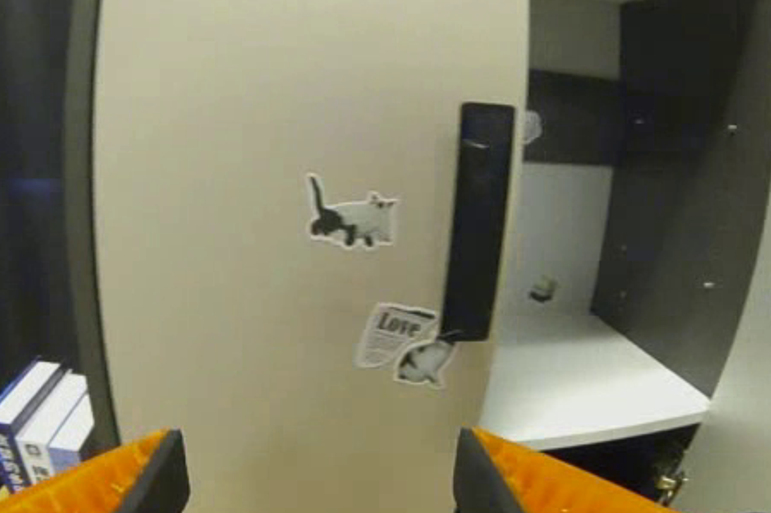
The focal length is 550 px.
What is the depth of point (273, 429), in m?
0.340
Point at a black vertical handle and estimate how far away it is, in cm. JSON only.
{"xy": [488, 120], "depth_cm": 26.5}
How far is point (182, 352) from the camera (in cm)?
32.7
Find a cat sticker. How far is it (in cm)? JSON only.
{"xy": [351, 223], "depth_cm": 31.3}
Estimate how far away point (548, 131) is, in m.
0.609
